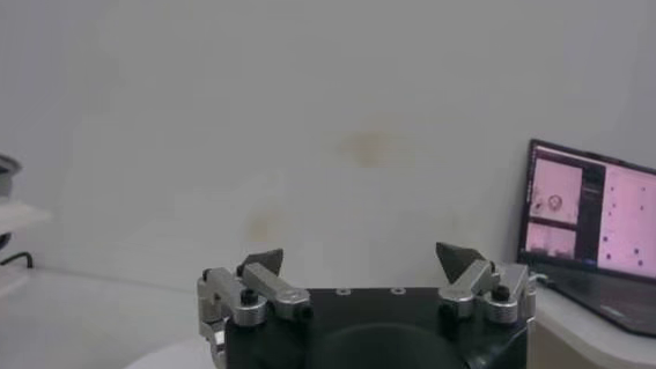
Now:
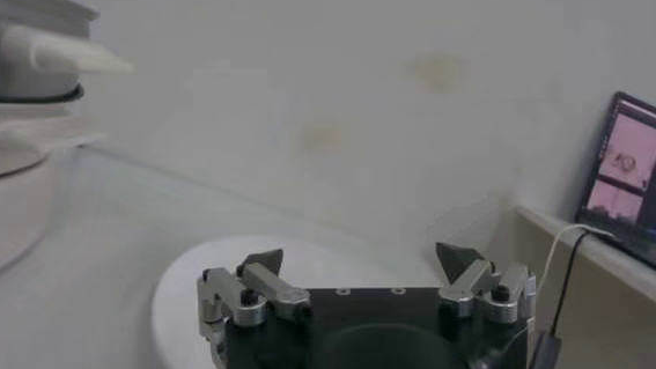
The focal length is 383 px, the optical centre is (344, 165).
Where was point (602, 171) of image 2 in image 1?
[533, 214]
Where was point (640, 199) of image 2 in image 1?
[573, 234]
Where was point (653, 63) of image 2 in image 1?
[556, 109]
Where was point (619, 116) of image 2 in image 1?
[538, 160]
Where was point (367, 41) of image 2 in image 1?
[292, 131]
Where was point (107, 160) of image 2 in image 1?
[55, 279]
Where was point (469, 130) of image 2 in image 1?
[402, 195]
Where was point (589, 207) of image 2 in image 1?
[528, 249]
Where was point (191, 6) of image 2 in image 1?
[127, 124]
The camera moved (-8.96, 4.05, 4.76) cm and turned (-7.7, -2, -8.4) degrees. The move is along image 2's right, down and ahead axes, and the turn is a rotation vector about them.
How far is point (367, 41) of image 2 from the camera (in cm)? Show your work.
Same point in image 1: (292, 131)
Lens distortion: small
Without the rotation = (292, 131) rotated by (7.7, 2, 8.4) degrees = (314, 72)
Disparity in x = 314 - 367 = -53 px
Pixels from centre = 314 - 344 = -30 px
Depth = (focal length * move right - pixels from centre * move ahead) / disparity = (383 * (-8.96) - (-30) * 4.76) / (-53) = (-3431.68 - (-142.8)) / (-53) = -3288.88 / (-53) = 62.1 cm
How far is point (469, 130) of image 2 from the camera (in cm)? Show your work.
Same point in image 1: (402, 195)
Lens distortion: small
Without the rotation = (402, 195) rotated by (7.7, 2, 8.4) degrees = (414, 153)
Disparity in x = 414 - 469 = -55 px
Pixels from centre = 414 - 344 = 70 px
Depth = (focal length * move right - pixels from centre * move ahead) / disparity = (383 * (-8.96) - 70 * 4.76) / (-55) = (-3431.68 - 333.2) / (-55) = -3764.88 / (-55) = 68.5 cm
